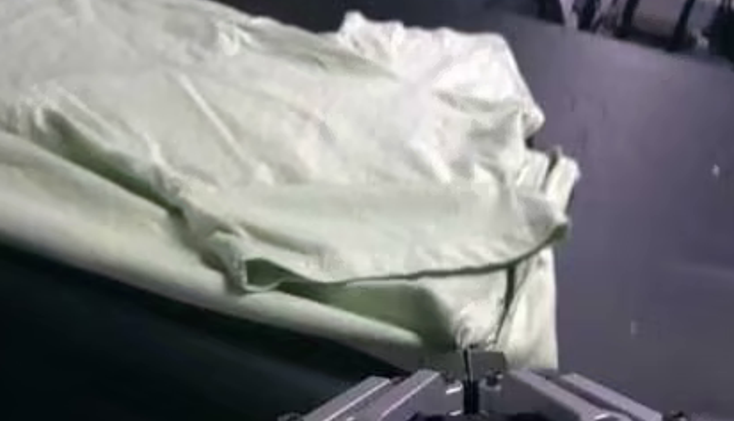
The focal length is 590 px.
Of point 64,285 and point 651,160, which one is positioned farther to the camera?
point 651,160

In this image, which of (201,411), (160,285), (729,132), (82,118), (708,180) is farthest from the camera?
(729,132)

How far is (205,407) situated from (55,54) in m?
0.315

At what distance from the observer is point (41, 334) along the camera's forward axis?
26.8cm

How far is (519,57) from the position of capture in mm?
581

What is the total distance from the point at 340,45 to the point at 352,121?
0.395 feet

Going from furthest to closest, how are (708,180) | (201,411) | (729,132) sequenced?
(729,132), (708,180), (201,411)

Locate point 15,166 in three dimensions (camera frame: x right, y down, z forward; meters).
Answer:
(-0.183, -0.023, 0.329)

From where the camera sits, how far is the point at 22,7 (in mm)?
502

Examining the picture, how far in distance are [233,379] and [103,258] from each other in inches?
3.40

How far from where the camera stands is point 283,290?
28.1 cm

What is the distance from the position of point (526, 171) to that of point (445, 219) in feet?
0.317

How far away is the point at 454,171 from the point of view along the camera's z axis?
37.6 cm

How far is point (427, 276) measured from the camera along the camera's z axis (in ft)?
0.944

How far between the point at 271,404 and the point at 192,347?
0.152 feet

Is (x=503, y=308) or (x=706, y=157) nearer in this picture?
(x=503, y=308)

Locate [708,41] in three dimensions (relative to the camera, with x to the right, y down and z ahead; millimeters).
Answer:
(2145, -1065, 3456)

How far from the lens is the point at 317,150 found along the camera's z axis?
0.377m

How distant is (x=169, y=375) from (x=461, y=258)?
0.144 meters

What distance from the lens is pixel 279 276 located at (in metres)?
0.279

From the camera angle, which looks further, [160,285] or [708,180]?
[708,180]

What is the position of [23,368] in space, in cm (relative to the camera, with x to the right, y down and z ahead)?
(-14.0, 6.5, 25.5)

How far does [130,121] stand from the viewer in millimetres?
376
